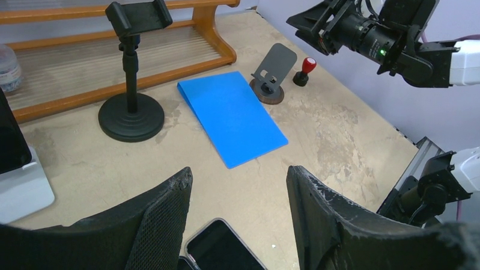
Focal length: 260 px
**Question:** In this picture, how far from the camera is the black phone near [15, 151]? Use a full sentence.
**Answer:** The scene depth at the black phone near [15, 151] is 31.7 cm.

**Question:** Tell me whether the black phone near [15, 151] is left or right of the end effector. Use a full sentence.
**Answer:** The side of the gripper that the black phone near [15, 151] is on is the left.

